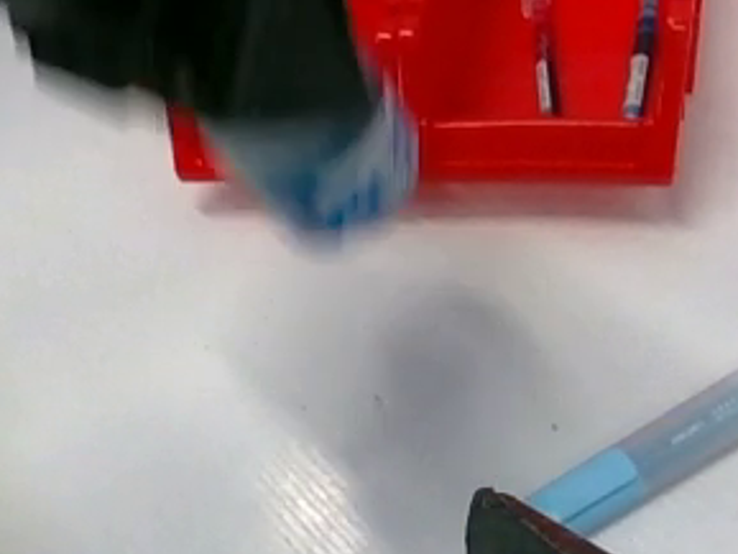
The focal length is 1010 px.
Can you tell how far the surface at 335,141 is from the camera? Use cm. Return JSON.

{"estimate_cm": 34.3}

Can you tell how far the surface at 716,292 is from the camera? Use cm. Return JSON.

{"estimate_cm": 45.0}

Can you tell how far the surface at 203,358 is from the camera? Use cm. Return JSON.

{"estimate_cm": 49.1}

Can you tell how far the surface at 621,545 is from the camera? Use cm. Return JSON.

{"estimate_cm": 39.8}

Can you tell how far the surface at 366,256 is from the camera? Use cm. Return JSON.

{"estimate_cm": 50.2}

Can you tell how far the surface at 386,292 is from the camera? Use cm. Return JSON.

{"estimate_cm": 48.7}

